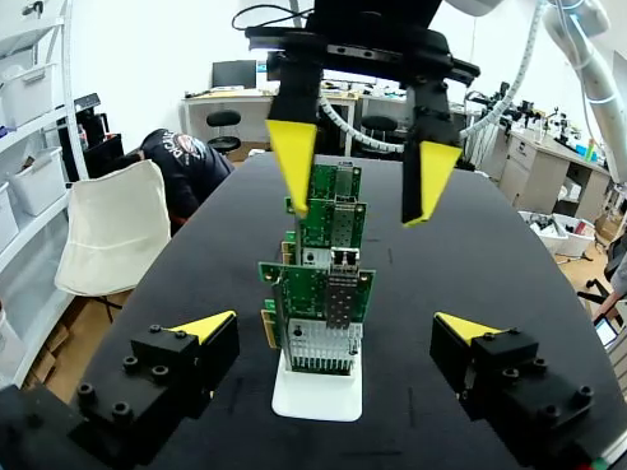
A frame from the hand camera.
camera-to-spot at pixel [474, 115] distance:
78.4 inches
camera-to-spot at pixel [342, 389] distance:
8.7 inches
camera-to-spot at pixel [201, 326] distance:
3.5 inches
camera-to-spot at pixel [222, 354] distance:
3.5 inches
camera-to-spot at pixel [221, 403] distance:
8.1 inches
